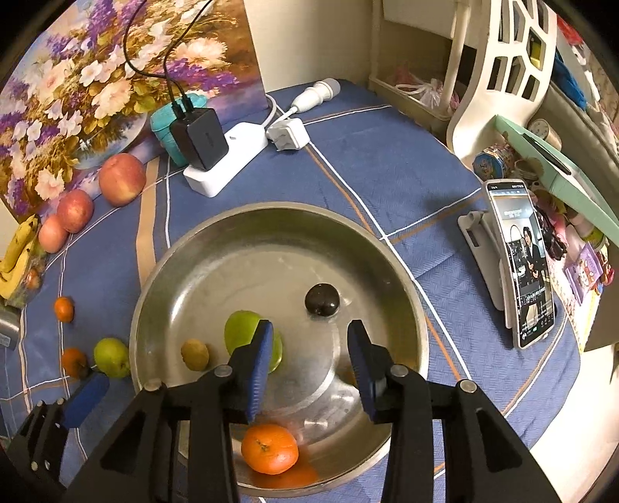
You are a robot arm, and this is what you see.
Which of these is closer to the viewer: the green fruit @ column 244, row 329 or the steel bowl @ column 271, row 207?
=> the green fruit
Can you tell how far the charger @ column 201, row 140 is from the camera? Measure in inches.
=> roughly 7.9 inches
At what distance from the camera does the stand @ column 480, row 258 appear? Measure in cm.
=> roughly 19.6 centimeters
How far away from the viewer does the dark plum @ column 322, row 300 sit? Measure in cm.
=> roughly 17.3 centimeters
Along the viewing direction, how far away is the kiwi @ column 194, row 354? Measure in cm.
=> roughly 16.2 centimeters
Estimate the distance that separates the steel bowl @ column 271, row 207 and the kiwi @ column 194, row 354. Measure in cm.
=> roughly 13.8 centimeters
